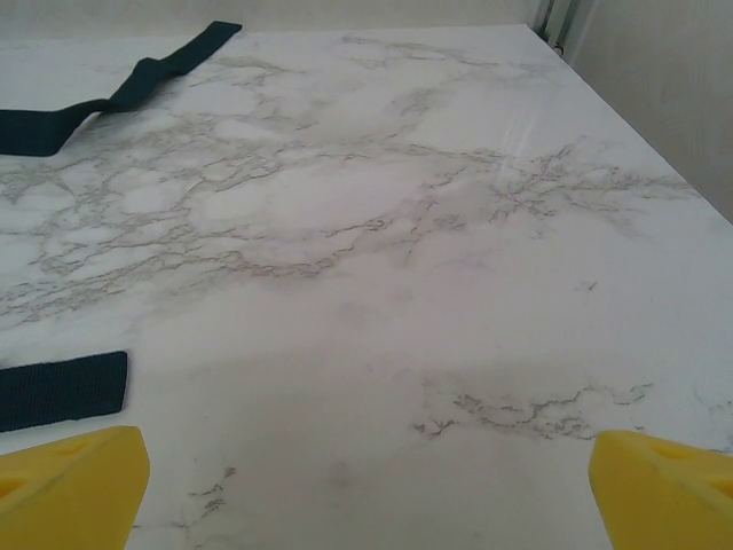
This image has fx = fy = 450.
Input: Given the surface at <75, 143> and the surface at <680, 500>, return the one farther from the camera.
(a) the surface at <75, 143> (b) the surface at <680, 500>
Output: (a)
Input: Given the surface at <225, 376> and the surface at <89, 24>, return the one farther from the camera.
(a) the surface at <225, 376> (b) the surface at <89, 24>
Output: (b)
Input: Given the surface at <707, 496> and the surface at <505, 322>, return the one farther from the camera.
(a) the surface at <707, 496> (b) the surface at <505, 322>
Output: (b)
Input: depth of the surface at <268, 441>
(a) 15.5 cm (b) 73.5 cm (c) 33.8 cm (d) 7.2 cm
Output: (a)
